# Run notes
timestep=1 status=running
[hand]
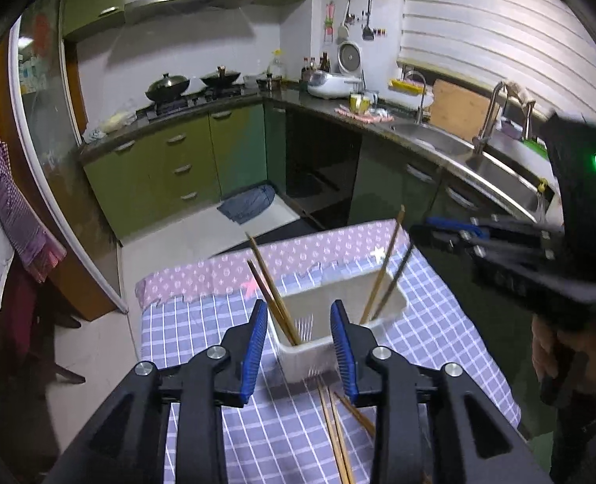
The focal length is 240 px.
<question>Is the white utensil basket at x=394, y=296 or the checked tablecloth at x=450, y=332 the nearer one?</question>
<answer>Comparing how far the white utensil basket at x=394, y=296 and the checked tablecloth at x=450, y=332 are from the camera, the nearer is the white utensil basket.</answer>
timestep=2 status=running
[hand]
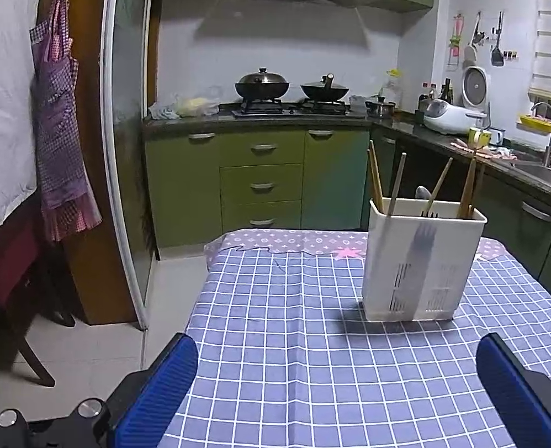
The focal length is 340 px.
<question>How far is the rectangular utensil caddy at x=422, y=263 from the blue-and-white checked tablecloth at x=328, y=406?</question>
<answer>The straight-line distance between the rectangular utensil caddy at x=422, y=263 and the blue-and-white checked tablecloth at x=328, y=406 is 0.205 m.</answer>
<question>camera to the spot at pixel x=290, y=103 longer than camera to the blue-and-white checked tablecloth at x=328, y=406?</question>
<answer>Yes</answer>
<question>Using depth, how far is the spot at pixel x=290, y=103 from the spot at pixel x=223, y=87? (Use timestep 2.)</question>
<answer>The estimated distance from the spot at pixel x=223, y=87 to the spot at pixel x=290, y=103 is 0.463 m.</answer>
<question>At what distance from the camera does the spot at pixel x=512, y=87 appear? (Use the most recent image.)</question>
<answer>The spot at pixel x=512, y=87 lies at roughly 1.393 m from the camera.</answer>
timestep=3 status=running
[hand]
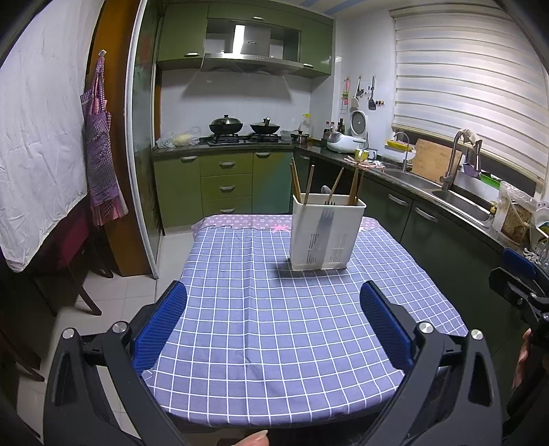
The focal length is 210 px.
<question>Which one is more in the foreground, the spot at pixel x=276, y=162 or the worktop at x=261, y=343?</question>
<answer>Of the spot at pixel x=276, y=162 and the worktop at x=261, y=343, the shallower in depth is the worktop at x=261, y=343.</answer>
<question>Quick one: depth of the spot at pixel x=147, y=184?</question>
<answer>The distance from the camera to the spot at pixel x=147, y=184 is 1.377 m.</answer>
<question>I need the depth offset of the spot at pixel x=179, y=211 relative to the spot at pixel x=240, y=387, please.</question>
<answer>Relative to the camera, the spot at pixel x=179, y=211 is deeper than the spot at pixel x=240, y=387 by 1.575 m.</answer>
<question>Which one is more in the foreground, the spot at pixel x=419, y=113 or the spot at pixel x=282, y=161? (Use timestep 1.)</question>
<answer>Between the spot at pixel x=282, y=161 and the spot at pixel x=419, y=113, the nearer to the camera turns out to be the spot at pixel x=419, y=113.</answer>
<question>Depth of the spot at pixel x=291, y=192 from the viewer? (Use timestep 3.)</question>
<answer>The range from the camera to the spot at pixel x=291, y=192 is 2.115 m.</answer>
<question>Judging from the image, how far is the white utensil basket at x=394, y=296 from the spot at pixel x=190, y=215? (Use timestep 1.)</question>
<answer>The white utensil basket at x=394, y=296 and the spot at pixel x=190, y=215 sit about 1.773 m from each other.</answer>
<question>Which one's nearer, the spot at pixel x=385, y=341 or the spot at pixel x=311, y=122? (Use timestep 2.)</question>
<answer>In the comparison between the spot at pixel x=385, y=341 and the spot at pixel x=311, y=122, the closer to the camera is the spot at pixel x=385, y=341.</answer>
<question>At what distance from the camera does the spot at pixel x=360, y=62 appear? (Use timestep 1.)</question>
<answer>The distance between the lens and the spot at pixel x=360, y=62 is 1.202 m.</answer>
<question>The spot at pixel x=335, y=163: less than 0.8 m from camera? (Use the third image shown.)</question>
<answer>No</answer>
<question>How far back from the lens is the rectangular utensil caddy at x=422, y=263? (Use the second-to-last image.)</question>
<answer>The depth of the rectangular utensil caddy at x=422, y=263 is 0.386 m.</answer>
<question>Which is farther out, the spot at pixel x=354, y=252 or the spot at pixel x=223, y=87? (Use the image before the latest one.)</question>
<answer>Of the spot at pixel x=354, y=252 and the spot at pixel x=223, y=87, the one with the larger depth is the spot at pixel x=223, y=87.</answer>
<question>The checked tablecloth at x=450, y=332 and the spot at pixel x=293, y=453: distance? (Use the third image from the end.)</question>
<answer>distance from the checked tablecloth at x=450, y=332 to the spot at pixel x=293, y=453 is roughly 0.336 m</answer>
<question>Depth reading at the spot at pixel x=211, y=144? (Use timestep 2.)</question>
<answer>The range from the camera to the spot at pixel x=211, y=144 is 1.754 m.</answer>
